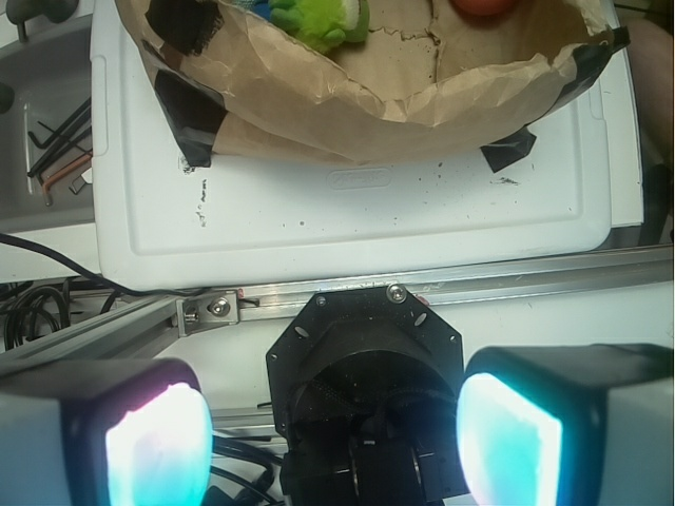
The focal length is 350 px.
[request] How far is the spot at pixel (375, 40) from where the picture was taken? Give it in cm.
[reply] 24.5
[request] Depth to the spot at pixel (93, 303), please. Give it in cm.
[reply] 31.6
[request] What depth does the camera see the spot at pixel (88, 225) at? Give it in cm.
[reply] 31.1
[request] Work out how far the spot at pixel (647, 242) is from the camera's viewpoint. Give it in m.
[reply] 0.275
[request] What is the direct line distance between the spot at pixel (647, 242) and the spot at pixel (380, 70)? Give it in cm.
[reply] 27.0
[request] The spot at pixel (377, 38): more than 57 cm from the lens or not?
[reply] No.
